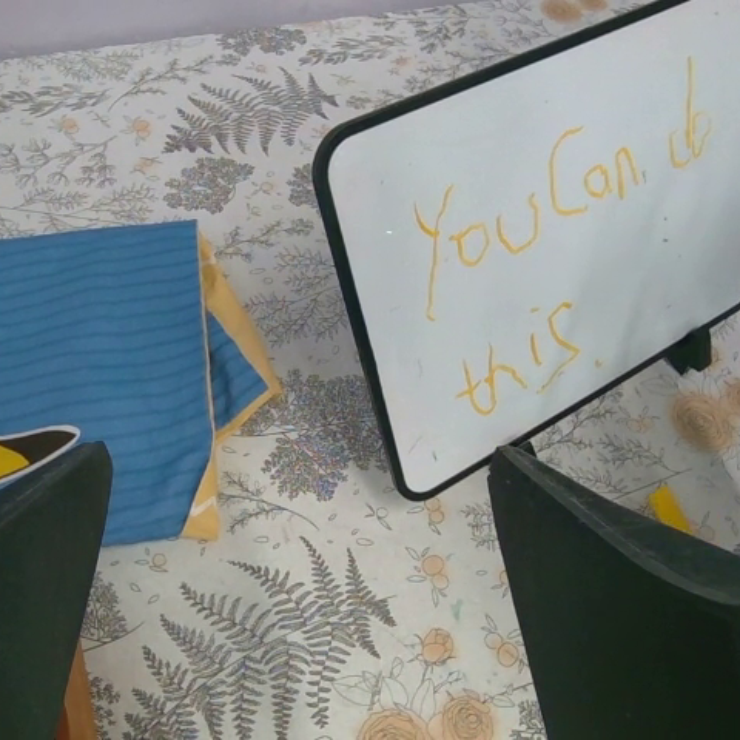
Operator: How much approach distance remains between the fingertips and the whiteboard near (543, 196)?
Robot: Around 20 cm.
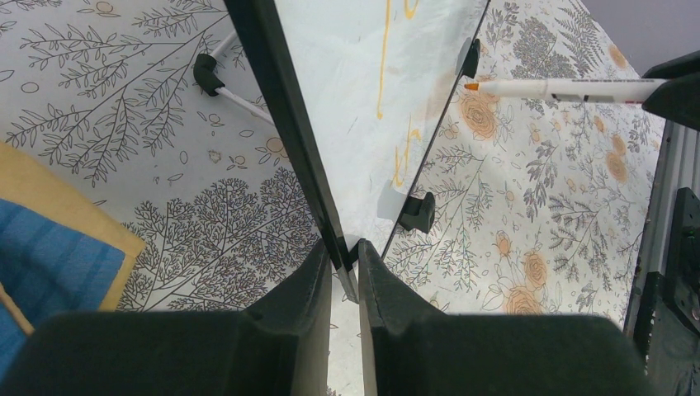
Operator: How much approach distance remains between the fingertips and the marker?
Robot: Around 6 cm.
